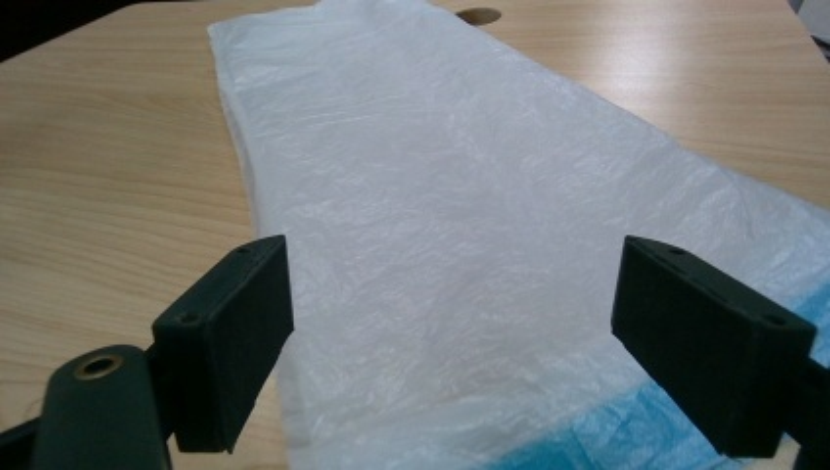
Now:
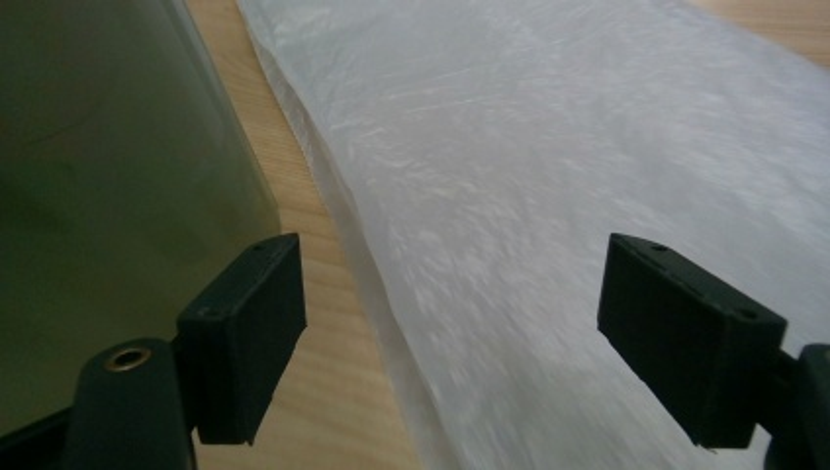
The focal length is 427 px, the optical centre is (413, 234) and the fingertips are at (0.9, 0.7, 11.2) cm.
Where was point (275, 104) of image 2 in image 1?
[225, 129]
